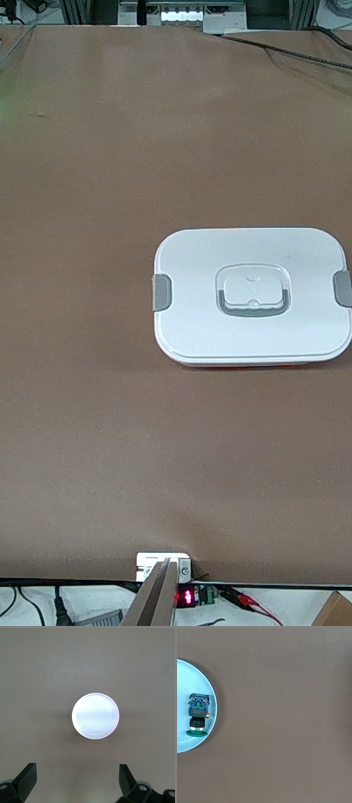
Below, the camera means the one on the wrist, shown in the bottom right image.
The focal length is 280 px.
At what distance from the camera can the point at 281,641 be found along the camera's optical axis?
50.6cm

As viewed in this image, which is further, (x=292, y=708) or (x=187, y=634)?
(x=292, y=708)

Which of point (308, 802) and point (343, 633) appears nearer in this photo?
point (343, 633)

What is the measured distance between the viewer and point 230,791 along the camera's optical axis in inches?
22.74

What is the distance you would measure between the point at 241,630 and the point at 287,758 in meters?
0.265

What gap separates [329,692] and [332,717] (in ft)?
0.169

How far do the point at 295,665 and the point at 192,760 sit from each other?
0.277m

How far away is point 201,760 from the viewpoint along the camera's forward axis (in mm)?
558

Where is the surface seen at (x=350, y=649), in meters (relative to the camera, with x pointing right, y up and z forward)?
(0.160, 0.122, 0.516)

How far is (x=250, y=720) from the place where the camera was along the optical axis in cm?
54.1

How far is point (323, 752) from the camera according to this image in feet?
1.851

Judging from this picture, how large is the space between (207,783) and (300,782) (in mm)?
193

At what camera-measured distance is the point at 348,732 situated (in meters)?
0.556

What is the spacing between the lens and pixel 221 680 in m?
0.520

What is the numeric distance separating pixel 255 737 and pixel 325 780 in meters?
0.172

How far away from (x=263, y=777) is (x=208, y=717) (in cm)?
16.7

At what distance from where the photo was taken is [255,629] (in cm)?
49.9

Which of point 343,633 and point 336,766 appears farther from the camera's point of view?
point 336,766

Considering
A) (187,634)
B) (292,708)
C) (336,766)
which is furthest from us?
(336,766)

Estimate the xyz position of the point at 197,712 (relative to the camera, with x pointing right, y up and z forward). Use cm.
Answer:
(-12.2, 0.5, 50.2)

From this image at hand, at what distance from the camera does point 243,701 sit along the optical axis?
53.1cm

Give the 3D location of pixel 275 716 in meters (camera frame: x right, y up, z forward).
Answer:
(0.022, -0.001, 0.541)

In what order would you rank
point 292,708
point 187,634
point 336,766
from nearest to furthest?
point 187,634 → point 292,708 → point 336,766
